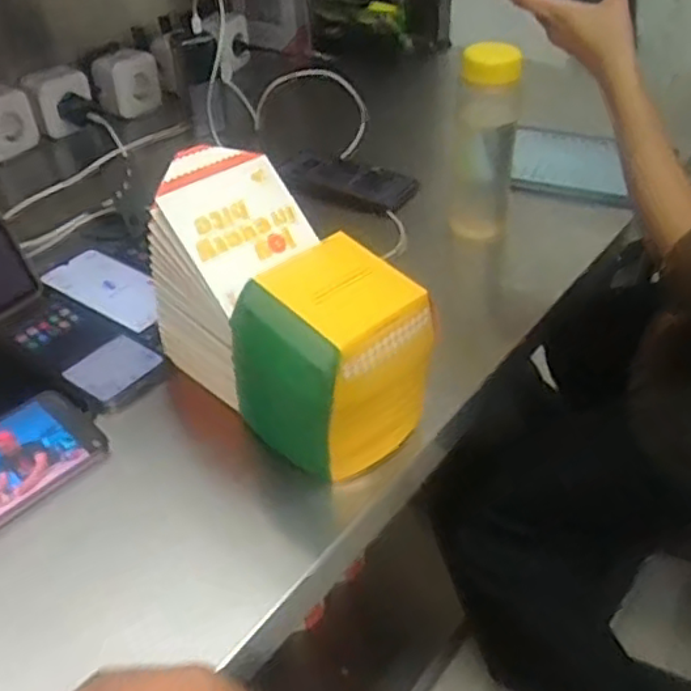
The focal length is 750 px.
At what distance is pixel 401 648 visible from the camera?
109.9 cm

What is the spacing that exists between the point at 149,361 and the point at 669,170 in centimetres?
50.0

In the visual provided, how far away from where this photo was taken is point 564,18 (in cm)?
71.6

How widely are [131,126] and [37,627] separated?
0.793m

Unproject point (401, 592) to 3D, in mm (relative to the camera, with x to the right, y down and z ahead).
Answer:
(83, 371, 1114)

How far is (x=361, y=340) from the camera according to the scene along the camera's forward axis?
490mm

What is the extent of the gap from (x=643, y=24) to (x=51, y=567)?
2391 mm

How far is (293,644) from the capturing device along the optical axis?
1.093 m

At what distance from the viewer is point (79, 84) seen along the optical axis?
3.358ft

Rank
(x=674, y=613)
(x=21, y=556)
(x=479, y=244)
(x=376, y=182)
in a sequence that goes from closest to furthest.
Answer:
1. (x=21, y=556)
2. (x=479, y=244)
3. (x=376, y=182)
4. (x=674, y=613)

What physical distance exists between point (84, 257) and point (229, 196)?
0.277 meters

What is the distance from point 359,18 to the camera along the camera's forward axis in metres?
1.340

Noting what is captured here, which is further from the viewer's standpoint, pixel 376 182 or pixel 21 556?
pixel 376 182

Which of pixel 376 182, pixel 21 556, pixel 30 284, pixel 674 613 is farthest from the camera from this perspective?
pixel 674 613

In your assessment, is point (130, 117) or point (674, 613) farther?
point (674, 613)

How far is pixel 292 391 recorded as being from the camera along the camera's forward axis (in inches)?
20.76

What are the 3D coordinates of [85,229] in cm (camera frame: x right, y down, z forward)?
(-29.5, -13.2, 84.8)

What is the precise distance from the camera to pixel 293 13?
114.4 cm

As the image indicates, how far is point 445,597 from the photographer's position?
3.643 feet

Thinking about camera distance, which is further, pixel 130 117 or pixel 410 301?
pixel 130 117

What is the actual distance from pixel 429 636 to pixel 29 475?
0.744 m

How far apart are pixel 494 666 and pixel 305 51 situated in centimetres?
101.8

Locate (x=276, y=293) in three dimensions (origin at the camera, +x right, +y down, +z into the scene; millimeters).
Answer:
(-47, -35, 505)
